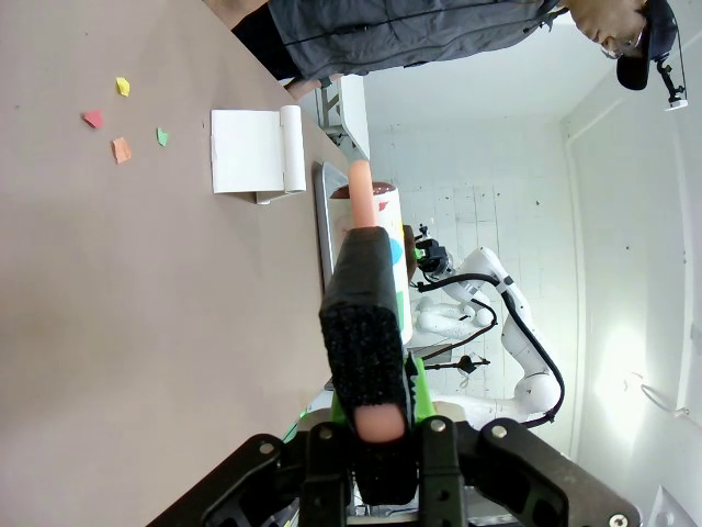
### Along the viewing direction, how far away is the point at column 603, row 370?
A) 96 centimeters
B) 622 centimeters
C) 334 centimeters
D) 179 centimeters
C) 334 centimeters

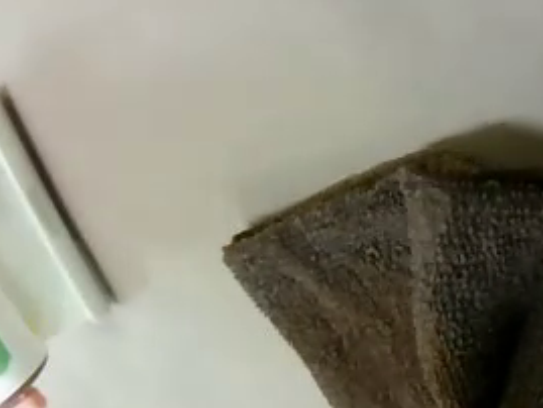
### Along the viewing direction, how far away is the point at column 77, row 79?
A) 6 centimeters
B) 12 centimeters
C) 24 centimeters
C) 24 centimeters

